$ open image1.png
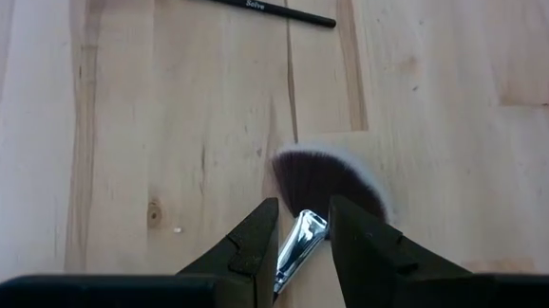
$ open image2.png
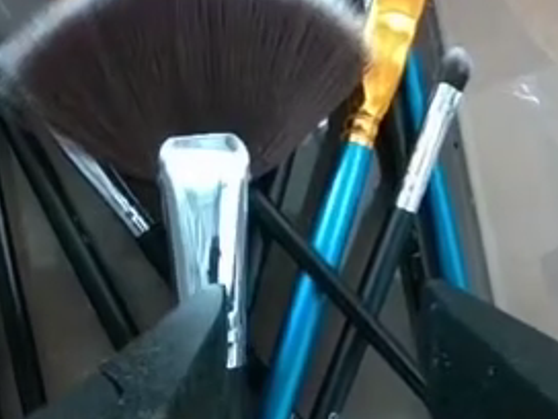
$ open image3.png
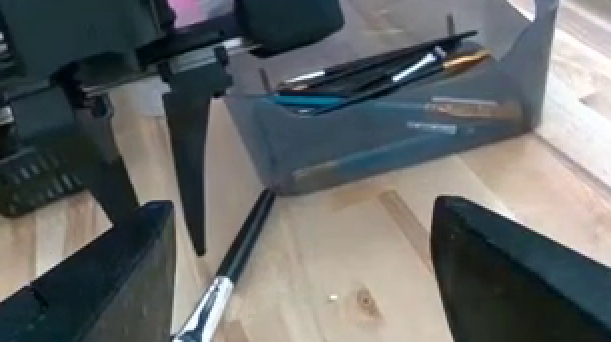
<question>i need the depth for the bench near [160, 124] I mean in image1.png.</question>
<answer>about 182 millimetres</answer>
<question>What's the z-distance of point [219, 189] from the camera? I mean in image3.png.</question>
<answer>about 424 millimetres</answer>
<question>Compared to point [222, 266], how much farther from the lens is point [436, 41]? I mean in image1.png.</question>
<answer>about 139 millimetres</answer>
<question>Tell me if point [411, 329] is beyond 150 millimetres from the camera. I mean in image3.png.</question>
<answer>yes</answer>
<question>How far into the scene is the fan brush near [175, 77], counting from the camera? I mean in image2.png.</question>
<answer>about 121 millimetres</answer>
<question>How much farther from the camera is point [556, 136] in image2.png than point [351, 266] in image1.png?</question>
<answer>87 millimetres</answer>
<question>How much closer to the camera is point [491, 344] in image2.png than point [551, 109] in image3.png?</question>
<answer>336 millimetres</answer>
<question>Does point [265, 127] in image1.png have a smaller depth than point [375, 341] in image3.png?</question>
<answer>yes</answer>
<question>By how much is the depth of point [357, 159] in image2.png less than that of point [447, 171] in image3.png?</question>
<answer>257 millimetres</answer>
